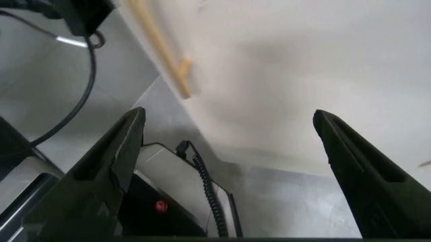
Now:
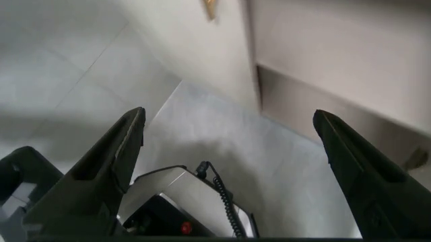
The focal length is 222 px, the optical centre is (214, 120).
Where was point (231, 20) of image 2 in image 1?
out of view
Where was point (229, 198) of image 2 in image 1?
[209, 177]
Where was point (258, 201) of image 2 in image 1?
[238, 183]
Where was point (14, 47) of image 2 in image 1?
out of view
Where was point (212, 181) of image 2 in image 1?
[192, 160]
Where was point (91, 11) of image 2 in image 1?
out of view
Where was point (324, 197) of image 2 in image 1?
[303, 179]
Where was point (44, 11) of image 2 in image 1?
out of view
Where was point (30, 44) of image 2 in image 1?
out of view
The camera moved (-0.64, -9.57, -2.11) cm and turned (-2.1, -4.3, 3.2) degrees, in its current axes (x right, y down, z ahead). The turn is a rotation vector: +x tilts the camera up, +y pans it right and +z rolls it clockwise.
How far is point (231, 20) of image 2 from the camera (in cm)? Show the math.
Same point in image 1: out of view, so can't triangulate
Estimated depth: about 30.3 cm
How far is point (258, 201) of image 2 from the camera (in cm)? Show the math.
Same point in image 1: (238, 183)
Lens distortion: small
With the camera's turn undone = (238, 183) rotated by (2.1, 4.3, -3.2) degrees = (258, 173)
Disparity in y = 173 - 201 = -28 px
Pixels from centre = 173 - 120 = 53 px
Depth = (focal length * move down - pixels from centre * move ahead) / disparity = (222 * (-9.57) - 53 * (-2.11)) / (-28) = (-2124.54 - (-111.83)) / (-28) = -2012.71 / (-28) = 71.9 cm
